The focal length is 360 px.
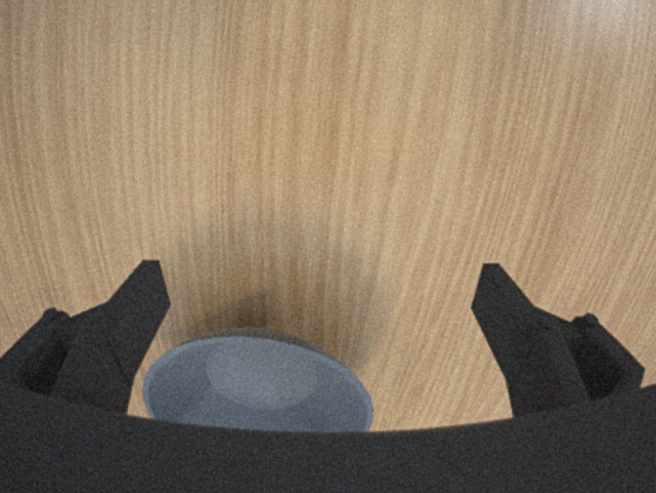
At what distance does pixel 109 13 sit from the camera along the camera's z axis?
10.7cm

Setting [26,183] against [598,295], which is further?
[598,295]

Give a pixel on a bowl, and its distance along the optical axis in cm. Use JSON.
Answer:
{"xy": [256, 384], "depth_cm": 20.0}

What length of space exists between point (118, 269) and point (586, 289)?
0.268 m

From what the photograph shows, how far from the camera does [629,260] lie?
0.177 meters

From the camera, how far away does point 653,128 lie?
136 millimetres

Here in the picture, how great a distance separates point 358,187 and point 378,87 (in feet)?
0.139

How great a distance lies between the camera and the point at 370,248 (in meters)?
0.164

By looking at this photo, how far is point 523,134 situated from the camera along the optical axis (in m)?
0.140

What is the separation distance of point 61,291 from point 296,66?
17.4cm

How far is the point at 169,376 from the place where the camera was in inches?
6.78

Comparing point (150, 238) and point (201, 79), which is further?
point (150, 238)

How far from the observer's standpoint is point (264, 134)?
0.451ft

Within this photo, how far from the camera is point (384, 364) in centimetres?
20.1

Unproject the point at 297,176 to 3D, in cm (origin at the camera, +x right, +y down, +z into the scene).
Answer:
(-1.2, -2.8, 14.7)

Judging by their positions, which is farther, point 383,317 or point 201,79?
point 383,317

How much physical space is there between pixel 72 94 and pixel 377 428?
0.269 meters

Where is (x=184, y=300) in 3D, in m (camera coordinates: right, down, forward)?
(-0.073, 0.027, 0.174)
